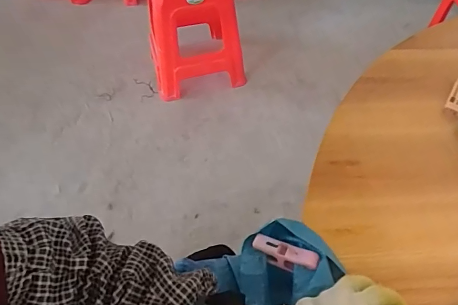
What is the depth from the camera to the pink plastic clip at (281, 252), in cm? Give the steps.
Opposite edges: (252, 244), (317, 266)
Real size parallel to the image plane ~ 7.3 cm
Size in the image = sqrt((317 - 252)**2 + (266 - 244)**2) = 69 px
Focal length ~ 380 px
Depth = focal length * real size / size in the image = 380 * 7.3 / 69 = 40.2 cm
